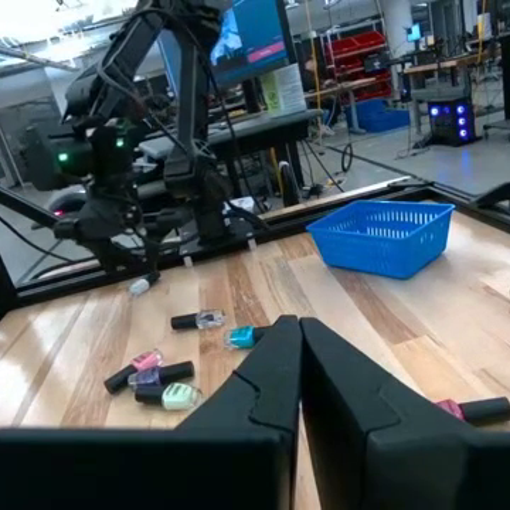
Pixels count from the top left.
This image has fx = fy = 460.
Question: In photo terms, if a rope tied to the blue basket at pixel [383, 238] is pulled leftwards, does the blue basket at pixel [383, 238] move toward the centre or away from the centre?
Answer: toward the centre

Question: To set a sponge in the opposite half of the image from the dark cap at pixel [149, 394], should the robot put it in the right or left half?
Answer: right

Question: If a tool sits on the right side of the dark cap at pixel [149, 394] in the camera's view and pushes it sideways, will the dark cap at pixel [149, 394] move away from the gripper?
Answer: yes

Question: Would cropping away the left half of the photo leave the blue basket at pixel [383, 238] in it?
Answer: yes

